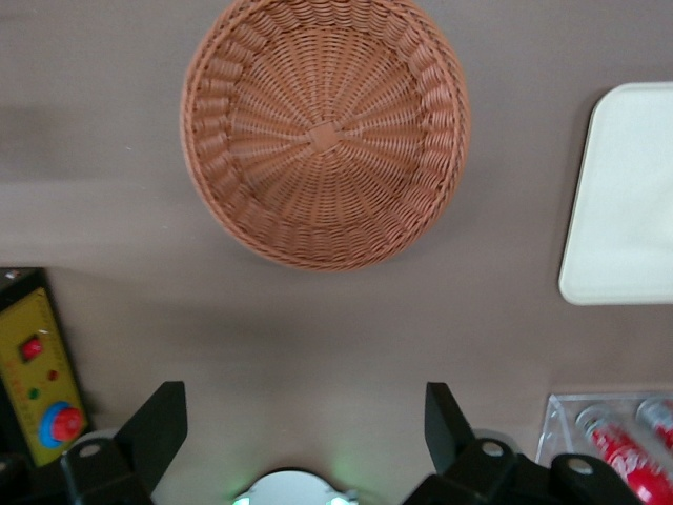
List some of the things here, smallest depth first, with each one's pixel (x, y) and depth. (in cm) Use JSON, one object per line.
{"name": "round wicker basket", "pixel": [322, 135], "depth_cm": 46.0}
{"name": "white plastic tray", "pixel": [619, 246], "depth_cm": 51.2}
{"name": "yellow black control box", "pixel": [42, 412], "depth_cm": 51.9}
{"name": "red soda can", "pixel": [598, 424], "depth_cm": 57.7}

